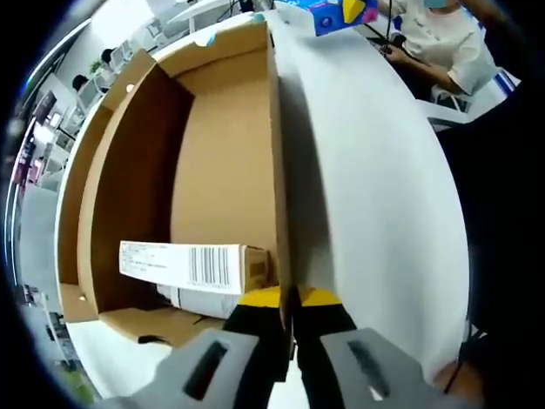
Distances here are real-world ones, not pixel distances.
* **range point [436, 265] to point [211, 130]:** 295mm
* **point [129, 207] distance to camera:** 142mm
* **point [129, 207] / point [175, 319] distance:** 114mm
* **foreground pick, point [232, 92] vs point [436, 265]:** point [436, 265]
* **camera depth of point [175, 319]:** 111mm
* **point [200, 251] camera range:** 99mm
